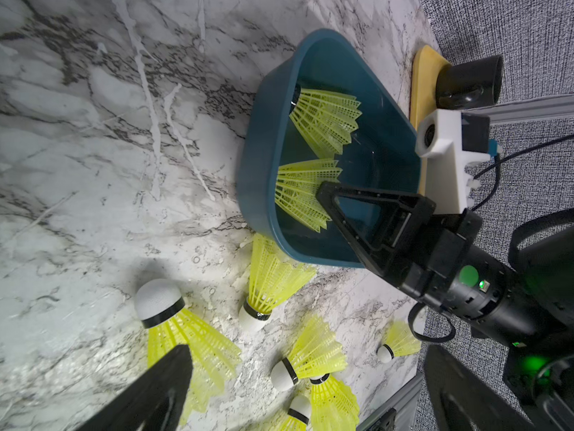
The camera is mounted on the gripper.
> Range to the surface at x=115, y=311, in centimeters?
16.3cm
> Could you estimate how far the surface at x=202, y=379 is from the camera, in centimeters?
15.3cm
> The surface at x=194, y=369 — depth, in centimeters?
15.2cm
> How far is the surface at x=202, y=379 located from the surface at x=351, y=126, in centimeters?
21.1cm
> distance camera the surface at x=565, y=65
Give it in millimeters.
467mm
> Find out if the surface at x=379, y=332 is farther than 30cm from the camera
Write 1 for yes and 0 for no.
1
